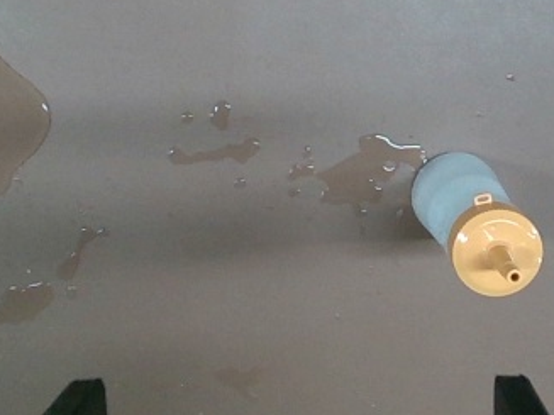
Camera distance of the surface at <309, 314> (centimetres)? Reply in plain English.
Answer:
About 56.3 cm from the camera.
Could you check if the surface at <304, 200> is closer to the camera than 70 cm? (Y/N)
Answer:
Y
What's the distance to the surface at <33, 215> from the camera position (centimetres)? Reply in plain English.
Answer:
Estimated at 56.7 cm.
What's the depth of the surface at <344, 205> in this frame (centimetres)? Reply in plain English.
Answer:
Close to 53.8 cm.
